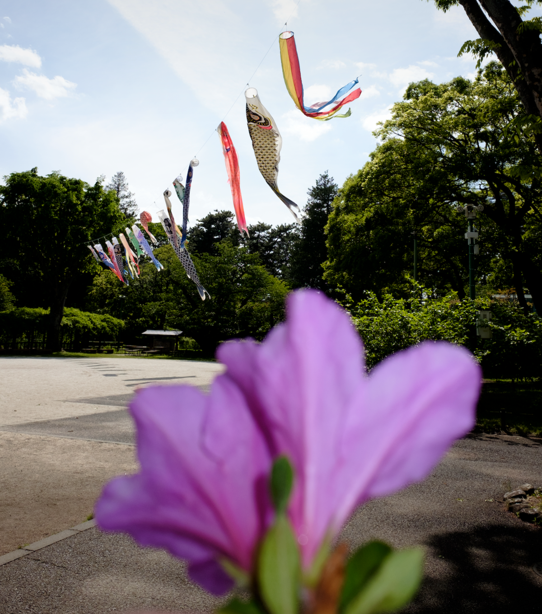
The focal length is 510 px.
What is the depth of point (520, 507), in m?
5.480
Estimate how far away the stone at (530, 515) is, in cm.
527.3
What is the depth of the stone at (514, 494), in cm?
585.2
